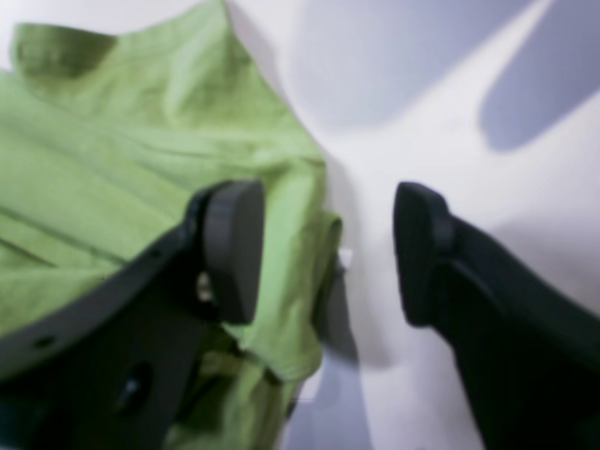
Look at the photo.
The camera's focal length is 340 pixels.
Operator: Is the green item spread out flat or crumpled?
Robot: The green item is crumpled, with several folds and creases.
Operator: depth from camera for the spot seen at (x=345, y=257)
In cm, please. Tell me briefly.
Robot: I'd estimate 17.7 cm.
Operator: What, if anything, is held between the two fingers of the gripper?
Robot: The gripper does not appear to be holding anything, as its fingers are apart with an open gap between them.
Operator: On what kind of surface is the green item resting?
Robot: On a white surface
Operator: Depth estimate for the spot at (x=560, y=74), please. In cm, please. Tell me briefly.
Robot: Its depth is about 15.2 cm.
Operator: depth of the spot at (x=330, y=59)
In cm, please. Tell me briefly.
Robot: Somewhere near 17.6 cm.
